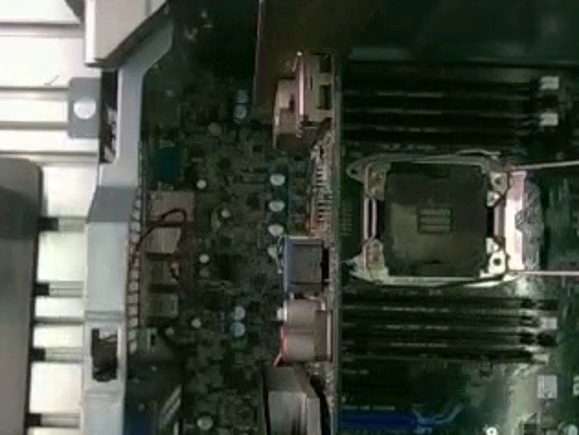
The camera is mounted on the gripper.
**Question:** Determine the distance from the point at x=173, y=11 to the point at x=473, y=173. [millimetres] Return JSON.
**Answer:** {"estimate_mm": 209}

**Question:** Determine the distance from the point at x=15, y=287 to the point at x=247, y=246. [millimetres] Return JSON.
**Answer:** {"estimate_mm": 143}

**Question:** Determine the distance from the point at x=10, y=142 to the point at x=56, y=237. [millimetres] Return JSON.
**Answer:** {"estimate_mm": 66}

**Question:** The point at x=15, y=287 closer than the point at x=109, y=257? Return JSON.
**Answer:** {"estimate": false}

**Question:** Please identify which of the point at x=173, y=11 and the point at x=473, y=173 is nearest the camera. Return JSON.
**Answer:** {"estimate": "point at x=173, y=11"}

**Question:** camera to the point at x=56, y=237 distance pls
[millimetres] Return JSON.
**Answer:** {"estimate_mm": 438}

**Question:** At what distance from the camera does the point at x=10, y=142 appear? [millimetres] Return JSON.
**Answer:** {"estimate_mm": 442}

